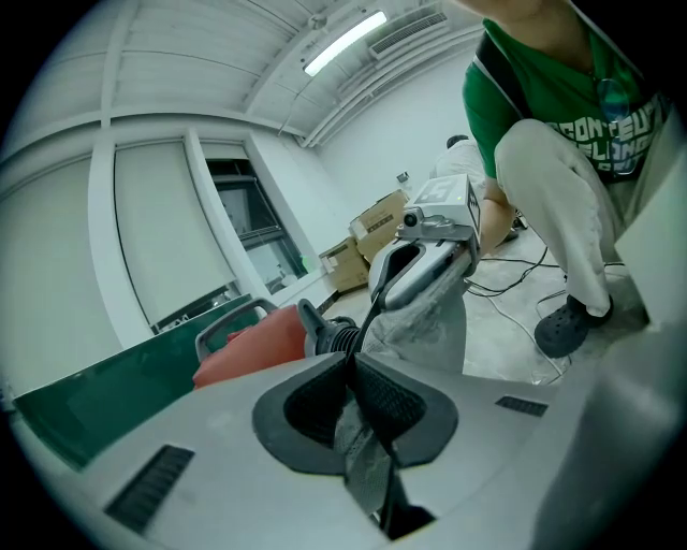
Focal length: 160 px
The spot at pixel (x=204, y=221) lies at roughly 1.11 metres from the camera.
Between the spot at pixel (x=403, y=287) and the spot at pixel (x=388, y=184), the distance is 2.83 metres.
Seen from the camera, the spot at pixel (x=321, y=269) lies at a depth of 1.77 metres.
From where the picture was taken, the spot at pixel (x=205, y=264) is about 1.05 metres away.
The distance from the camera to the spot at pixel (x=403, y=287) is 0.14 metres.
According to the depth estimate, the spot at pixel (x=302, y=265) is 1.94 metres from the camera.
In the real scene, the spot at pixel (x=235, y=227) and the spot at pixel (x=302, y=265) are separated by 0.87 metres, point to point.
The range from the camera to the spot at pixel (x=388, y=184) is 2.45 metres.
